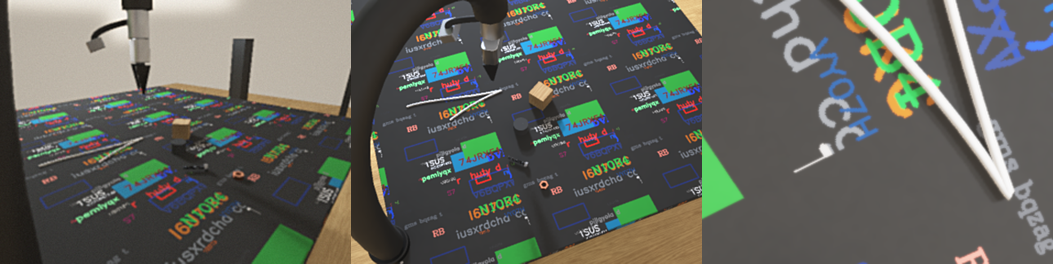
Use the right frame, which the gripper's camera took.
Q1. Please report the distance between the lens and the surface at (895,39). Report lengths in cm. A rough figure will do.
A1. That's 24 cm.

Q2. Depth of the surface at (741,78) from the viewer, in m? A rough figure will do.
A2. Roughly 0.26 m.

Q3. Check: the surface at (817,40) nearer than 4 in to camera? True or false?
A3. false

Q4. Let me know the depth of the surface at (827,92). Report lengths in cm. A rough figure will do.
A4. Roughly 25 cm.

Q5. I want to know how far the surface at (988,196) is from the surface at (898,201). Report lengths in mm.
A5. About 45 mm apart.

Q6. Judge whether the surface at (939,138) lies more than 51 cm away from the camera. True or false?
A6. false

